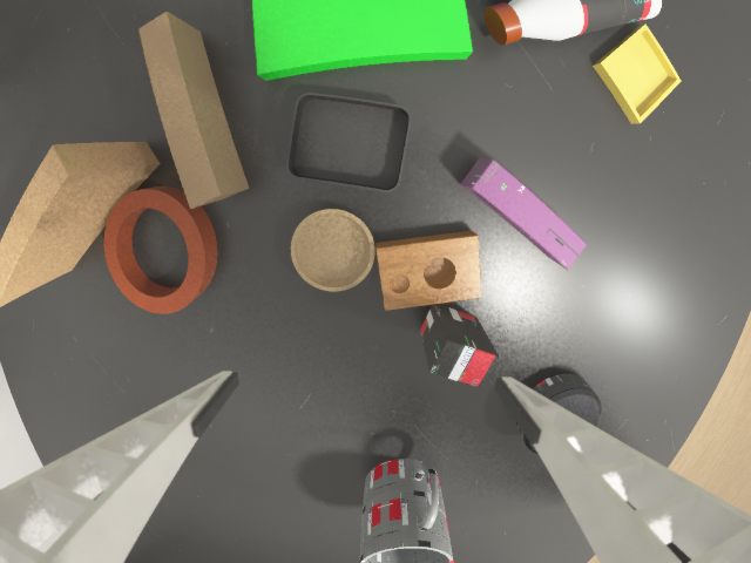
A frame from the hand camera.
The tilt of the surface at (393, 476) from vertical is 2°.
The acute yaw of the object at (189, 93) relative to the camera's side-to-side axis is 72°.
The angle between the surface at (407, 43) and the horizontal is 0°.
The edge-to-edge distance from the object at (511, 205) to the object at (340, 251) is 7.6 centimetres.
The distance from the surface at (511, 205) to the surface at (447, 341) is 10.1 centimetres.
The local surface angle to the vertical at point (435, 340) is 0°.
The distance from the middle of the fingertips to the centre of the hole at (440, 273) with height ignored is 5.0 centimetres.
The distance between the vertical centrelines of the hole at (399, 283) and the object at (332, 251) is 5.5 centimetres.
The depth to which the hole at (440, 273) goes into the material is 1.5 centimetres.
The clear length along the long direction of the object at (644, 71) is 6.7 centimetres.
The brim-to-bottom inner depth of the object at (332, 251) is 0.9 centimetres.
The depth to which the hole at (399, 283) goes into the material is 0.4 centimetres.
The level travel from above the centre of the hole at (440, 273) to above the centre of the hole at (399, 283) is 3.1 centimetres.
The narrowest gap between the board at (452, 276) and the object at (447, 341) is 0.5 centimetres.
